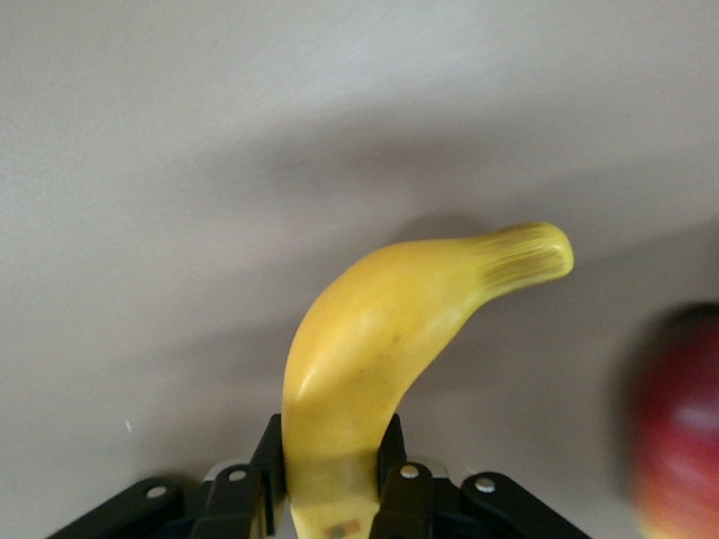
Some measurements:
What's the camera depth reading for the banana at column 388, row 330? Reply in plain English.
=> Approximately 11.3 cm.
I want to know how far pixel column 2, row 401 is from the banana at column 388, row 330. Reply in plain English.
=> Somewhere around 24.8 cm.
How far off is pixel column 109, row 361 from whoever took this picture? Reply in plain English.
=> It's roughly 22.6 cm from the lens.
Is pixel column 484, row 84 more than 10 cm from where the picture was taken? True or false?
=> true
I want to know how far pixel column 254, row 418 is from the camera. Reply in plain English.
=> Approximately 23.4 cm.
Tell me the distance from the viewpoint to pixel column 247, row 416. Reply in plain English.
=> I'd say 23.4 cm.
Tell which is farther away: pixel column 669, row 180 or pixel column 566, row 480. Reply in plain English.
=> That's pixel column 566, row 480.
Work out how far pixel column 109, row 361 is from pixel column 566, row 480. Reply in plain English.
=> Around 25.5 cm.
